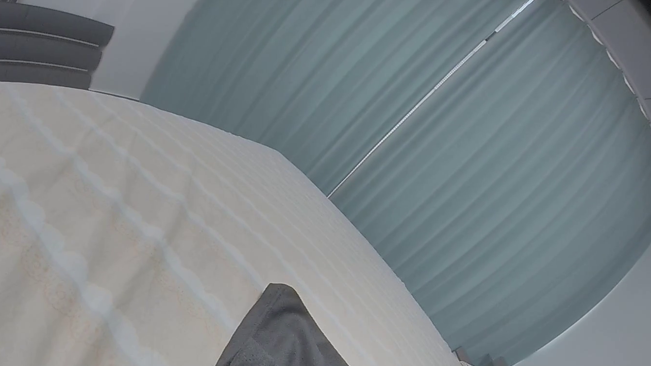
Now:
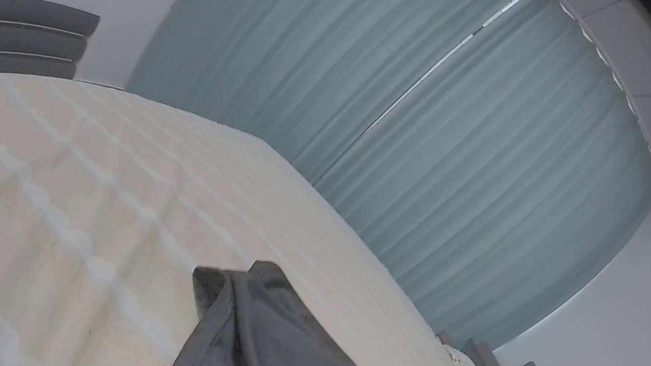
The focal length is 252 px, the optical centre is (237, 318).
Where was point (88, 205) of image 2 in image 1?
[87, 224]
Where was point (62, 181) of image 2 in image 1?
[61, 198]
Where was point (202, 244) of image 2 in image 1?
[211, 266]
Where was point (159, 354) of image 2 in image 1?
out of view
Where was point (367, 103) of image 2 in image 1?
[382, 113]
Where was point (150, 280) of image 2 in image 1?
[151, 310]
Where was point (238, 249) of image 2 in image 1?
[250, 269]
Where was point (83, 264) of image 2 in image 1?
[77, 293]
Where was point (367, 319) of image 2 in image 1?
[385, 340]
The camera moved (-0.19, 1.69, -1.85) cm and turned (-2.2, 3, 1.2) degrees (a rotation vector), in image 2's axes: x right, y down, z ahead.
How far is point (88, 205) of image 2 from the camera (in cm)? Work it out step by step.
Match in image 1: (87, 224)
Lens distortion: too large to triangulate
Depth by eye ≈ 17.2 cm
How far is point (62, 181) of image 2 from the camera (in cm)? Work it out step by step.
Match in image 1: (61, 198)
Lens distortion: too large to triangulate
Depth by eye ≈ 16.7 cm
